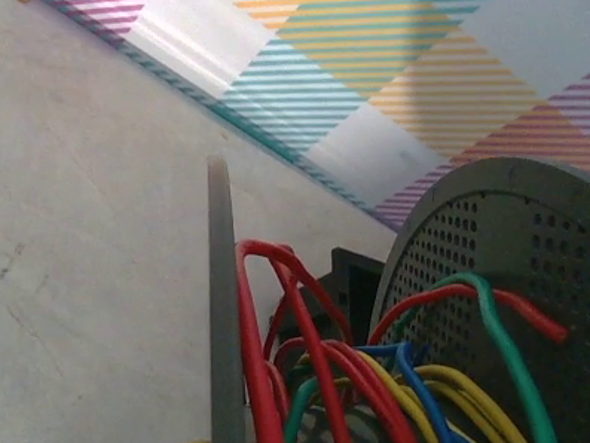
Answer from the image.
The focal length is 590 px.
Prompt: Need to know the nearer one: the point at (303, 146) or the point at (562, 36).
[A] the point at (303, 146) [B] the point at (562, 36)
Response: B

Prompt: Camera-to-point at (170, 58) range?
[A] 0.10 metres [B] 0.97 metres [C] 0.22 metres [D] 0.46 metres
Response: D

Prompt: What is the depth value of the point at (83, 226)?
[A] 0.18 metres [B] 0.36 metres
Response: B

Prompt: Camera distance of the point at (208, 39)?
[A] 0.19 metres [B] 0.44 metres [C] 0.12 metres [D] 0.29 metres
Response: B

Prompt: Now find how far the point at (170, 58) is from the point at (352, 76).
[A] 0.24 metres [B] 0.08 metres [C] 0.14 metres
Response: C

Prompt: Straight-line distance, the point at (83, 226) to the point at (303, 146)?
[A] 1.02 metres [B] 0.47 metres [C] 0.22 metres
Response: C

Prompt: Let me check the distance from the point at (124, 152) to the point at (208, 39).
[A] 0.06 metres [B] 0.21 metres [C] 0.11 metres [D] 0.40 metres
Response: C

